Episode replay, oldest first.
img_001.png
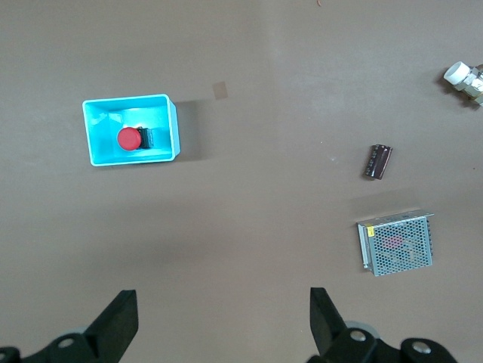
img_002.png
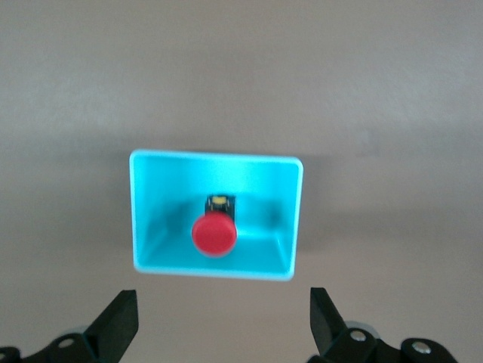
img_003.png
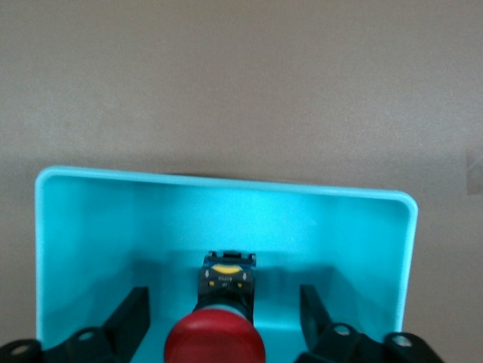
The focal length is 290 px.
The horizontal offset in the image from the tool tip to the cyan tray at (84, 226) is 63mm left.
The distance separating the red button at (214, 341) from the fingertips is 60mm.
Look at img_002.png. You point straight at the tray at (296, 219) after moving 55mm right and 25mm up.
